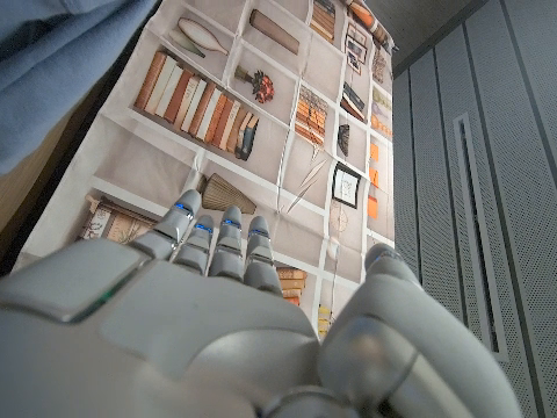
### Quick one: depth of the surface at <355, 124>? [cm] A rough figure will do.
86 cm

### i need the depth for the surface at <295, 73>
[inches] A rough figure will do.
30 in

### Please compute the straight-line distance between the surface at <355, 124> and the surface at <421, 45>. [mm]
1775 mm

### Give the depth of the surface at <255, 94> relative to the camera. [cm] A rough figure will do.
66 cm

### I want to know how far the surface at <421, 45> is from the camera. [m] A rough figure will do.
2.10 m

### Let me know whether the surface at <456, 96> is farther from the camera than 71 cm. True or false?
true

